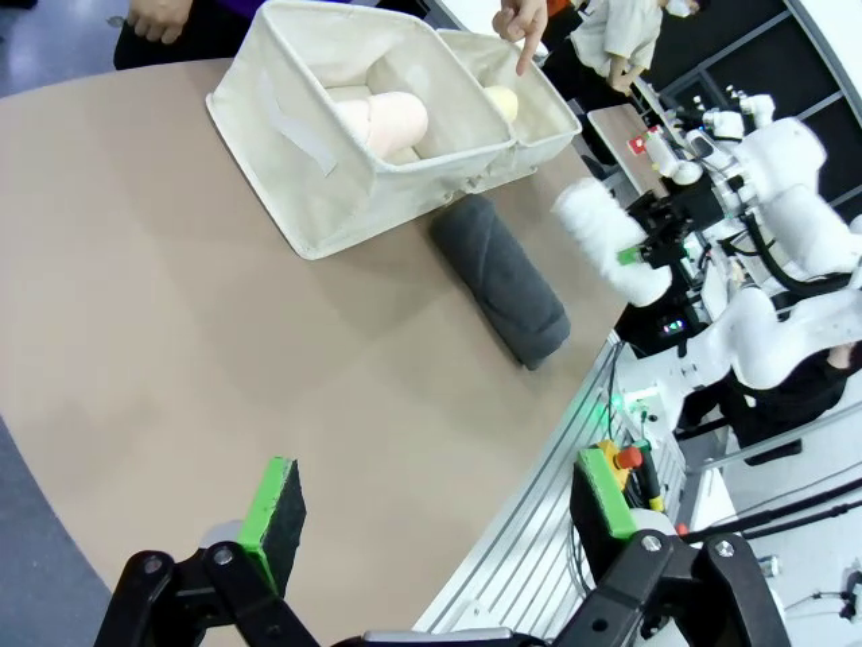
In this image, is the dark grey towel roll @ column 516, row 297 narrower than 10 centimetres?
Yes.
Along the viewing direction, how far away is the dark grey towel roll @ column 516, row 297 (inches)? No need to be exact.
22 inches.
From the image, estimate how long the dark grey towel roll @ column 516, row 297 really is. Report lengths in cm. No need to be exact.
21 centimetres.
